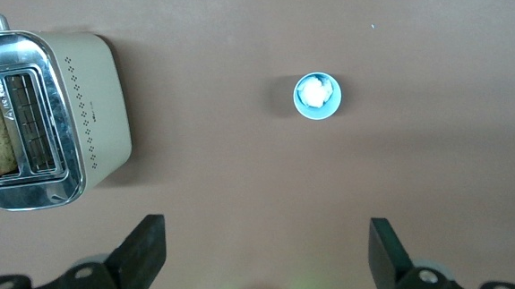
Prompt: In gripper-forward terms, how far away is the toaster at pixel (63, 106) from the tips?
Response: 30.7 cm.

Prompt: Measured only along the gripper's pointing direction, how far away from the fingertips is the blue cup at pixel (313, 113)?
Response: 43.2 cm.

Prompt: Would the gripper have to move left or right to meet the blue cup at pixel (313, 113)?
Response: Right.

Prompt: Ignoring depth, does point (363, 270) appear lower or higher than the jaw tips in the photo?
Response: Lower.

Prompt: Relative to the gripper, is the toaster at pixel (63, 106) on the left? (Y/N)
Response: Y.

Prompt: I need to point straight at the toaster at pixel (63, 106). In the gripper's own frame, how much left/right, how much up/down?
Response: 29.8 cm left, 3.5 cm up.

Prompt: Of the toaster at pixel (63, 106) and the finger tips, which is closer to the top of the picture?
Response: The toaster at pixel (63, 106).

